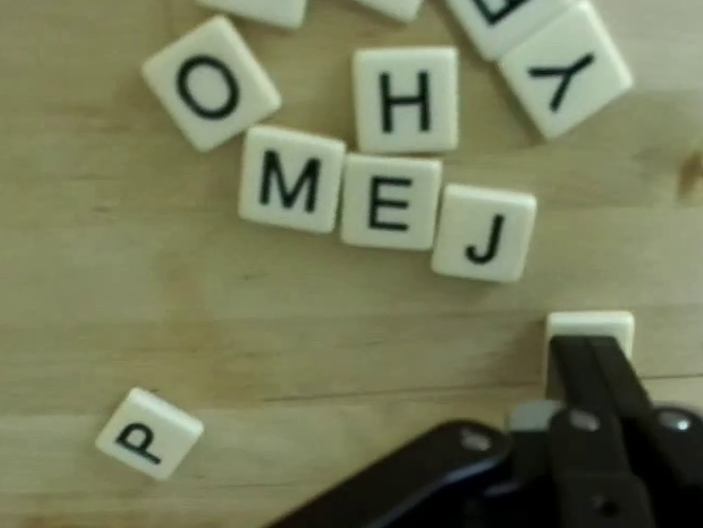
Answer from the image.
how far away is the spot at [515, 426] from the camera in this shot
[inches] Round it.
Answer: 5 in
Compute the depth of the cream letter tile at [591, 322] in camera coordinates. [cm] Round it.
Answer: 17 cm
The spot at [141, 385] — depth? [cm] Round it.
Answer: 18 cm
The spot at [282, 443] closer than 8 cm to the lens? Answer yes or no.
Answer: no
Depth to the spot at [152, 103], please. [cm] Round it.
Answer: 15 cm
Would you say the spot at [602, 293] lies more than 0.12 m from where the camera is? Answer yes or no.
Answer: yes
